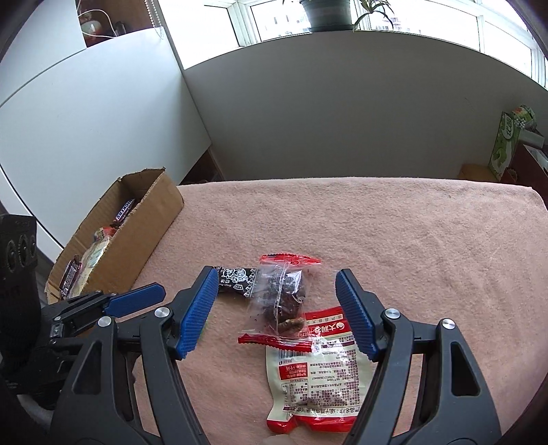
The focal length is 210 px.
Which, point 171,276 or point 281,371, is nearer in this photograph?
point 281,371

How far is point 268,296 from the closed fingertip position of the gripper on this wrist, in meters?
0.027

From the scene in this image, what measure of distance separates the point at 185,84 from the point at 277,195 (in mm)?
616

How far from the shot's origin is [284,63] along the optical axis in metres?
0.485

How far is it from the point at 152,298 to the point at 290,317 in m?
0.116

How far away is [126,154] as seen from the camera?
41.3 centimetres

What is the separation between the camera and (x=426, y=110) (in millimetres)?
458

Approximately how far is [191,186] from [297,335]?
0.274m

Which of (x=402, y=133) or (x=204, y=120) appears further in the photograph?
(x=204, y=120)

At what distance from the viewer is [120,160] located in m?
0.397

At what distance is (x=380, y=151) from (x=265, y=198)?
1.785 feet

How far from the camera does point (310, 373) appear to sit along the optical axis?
109mm

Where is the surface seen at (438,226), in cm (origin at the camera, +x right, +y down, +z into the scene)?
(16.6, 1.1, 16.6)

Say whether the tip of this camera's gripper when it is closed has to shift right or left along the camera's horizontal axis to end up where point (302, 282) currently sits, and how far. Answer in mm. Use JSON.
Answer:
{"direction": "right", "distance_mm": 19}

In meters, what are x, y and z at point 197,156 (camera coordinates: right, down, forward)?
(-0.272, -0.206, 0.685)

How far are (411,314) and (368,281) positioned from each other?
4.8 centimetres

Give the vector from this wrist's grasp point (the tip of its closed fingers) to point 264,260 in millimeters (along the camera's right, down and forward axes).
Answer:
(-10, 3, 53)

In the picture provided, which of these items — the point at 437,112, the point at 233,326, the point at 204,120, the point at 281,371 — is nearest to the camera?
the point at 281,371

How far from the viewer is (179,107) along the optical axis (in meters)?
0.572

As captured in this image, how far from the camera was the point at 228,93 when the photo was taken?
58.8 centimetres

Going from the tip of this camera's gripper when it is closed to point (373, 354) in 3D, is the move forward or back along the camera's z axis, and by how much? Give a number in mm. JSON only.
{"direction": "back", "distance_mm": 70}

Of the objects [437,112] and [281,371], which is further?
[437,112]

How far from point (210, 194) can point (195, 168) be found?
0.542 meters

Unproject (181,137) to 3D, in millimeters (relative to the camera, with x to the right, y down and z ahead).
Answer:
(-302, -253, 599)

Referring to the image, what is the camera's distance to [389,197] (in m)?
0.208

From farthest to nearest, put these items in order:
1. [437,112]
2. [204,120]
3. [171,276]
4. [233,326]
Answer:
[204,120] → [437,112] → [171,276] → [233,326]

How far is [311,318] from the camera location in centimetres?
14.9
